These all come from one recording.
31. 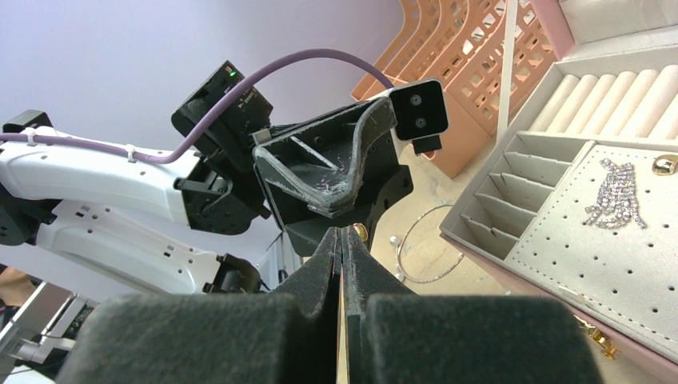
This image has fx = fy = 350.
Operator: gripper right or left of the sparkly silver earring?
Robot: left
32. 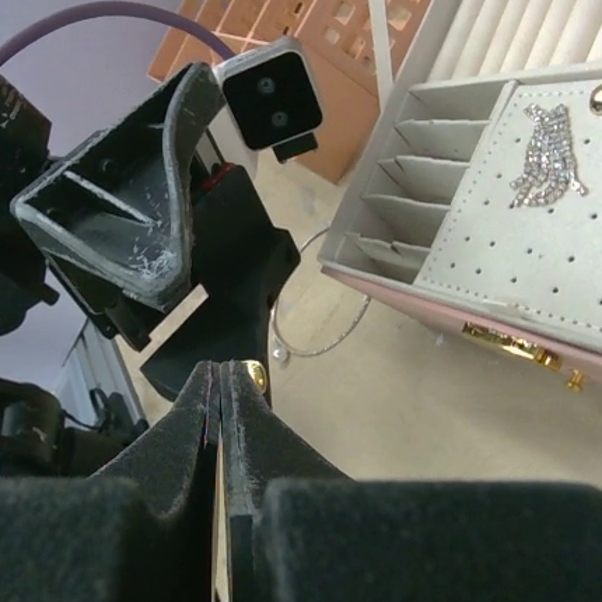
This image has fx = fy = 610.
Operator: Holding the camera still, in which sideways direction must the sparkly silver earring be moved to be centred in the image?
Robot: left
